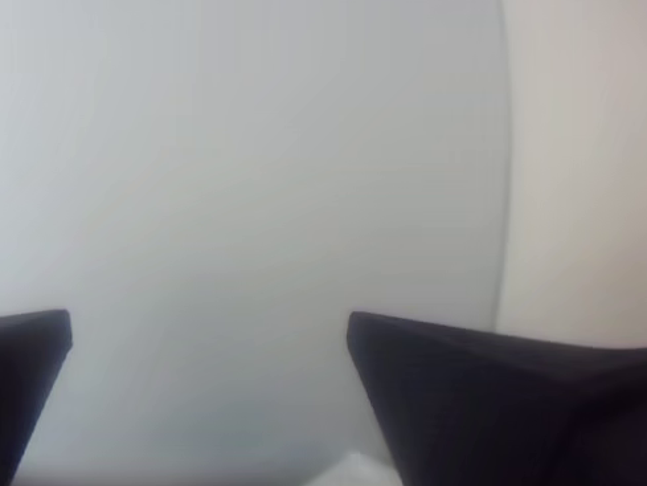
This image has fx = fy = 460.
what is distance of the surface at <492, 219> to the camera
Give it in cm. Answer: 73.6
Need the closer of the surface at <560, 321> and the surface at <282, 28> to the camera. Answer: surface at <282, 28>
what is distance of the surface at <250, 217> to the camera
Give it in cm. Answer: 58.3
What is the direct line distance between the surface at <282, 28> and the surface at <250, 217> in cm? Answer: 25.8
depth from camera for the surface at <594, 243>
Give it in cm. Answer: 71.2
How far off is the surface at <560, 321> from the surface at <199, 54> in cm? Answer: 76.0
Which is closer to where the photo was taken from, the surface at <426, 5> or the surface at <199, 54>? Answer: surface at <199, 54>
